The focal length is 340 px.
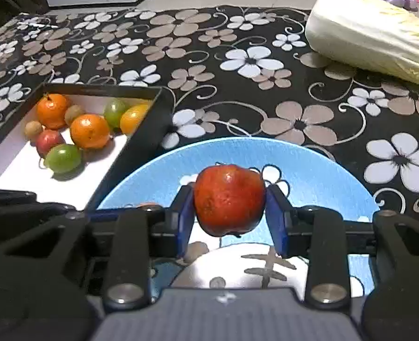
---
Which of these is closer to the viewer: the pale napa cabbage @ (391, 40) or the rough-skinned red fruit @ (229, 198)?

In the comparison between the pale napa cabbage @ (391, 40) and the rough-skinned red fruit @ (229, 198), the closer to the camera is the rough-skinned red fruit.

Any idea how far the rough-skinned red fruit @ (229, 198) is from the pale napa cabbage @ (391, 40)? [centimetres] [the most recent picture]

The rough-skinned red fruit @ (229, 198) and the pale napa cabbage @ (391, 40) are 28.3 cm apart.

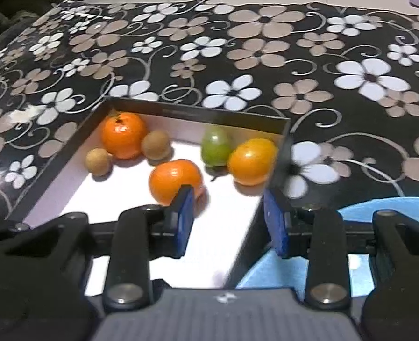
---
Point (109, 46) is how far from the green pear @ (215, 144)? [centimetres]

The real-world distance between the green pear @ (215, 144) and point (109, 46) is approximately 31.1 cm.

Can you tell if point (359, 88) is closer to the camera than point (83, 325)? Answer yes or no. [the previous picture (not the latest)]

No

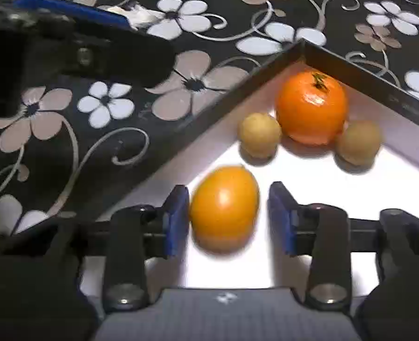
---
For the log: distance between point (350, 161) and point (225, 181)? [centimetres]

The distance separating point (350, 161) and point (225, 181) is roughly 8.2 cm.

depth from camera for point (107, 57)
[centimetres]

Point (107, 57) has a depth from the camera of 10.0 cm.

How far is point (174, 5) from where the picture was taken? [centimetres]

The distance between the lens and point (174, 5) is 29.7 cm.

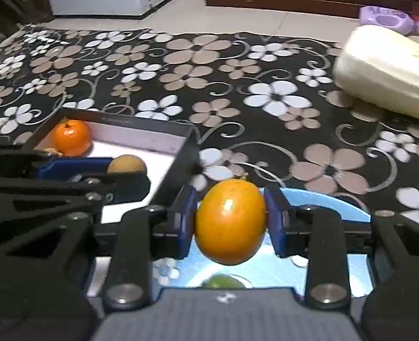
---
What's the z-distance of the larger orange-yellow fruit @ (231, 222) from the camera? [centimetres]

The estimated depth of the larger orange-yellow fruit @ (231, 222) from the camera is 12.1 cm.

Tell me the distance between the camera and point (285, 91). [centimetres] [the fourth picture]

The z-distance from the camera to point (285, 91) is 41.2 cm.

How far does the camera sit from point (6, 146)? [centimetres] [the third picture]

The depth of point (6, 146) is 21.7 cm.

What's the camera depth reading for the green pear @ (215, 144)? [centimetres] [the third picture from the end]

The depth of the green pear @ (215, 144) is 26.7 cm.

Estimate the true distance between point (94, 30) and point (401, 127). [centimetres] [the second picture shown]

The vector from point (94, 30) to point (401, 127) has a length of 49.2 cm.

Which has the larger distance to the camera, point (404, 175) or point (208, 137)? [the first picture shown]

For point (404, 175) versus point (208, 137), the deeper object is point (208, 137).

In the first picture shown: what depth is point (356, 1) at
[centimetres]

The distance from the camera to point (356, 1) is 31.7 cm.

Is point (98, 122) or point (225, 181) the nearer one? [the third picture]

Between point (98, 122) and point (225, 181), the one more in the foreground is point (225, 181).

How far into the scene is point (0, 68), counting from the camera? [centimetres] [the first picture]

The camera depth at point (0, 68) is 54.5 cm.

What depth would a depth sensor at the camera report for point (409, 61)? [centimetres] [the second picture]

Seen from the camera, point (409, 61) lies at a depth of 32.1 cm.

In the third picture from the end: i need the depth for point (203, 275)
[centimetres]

The camera is separated from point (203, 275) by 22.6 cm.

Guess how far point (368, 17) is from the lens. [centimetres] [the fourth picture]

The distance from the camera to point (368, 17) is 137.1 cm.

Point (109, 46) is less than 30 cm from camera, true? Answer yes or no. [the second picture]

No

